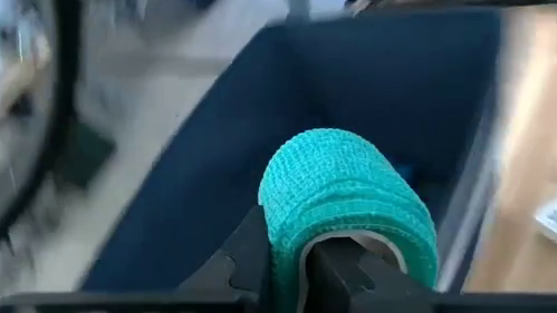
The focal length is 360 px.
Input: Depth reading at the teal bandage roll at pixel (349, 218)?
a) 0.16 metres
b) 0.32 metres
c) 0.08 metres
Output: c)
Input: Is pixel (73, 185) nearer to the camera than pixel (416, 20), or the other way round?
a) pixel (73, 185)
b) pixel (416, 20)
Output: b)
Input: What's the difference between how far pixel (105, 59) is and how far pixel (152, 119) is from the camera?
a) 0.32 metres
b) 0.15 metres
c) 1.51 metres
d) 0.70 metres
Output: d)
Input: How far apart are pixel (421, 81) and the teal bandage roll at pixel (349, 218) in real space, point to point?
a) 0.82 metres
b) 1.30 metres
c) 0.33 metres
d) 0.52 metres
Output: c)
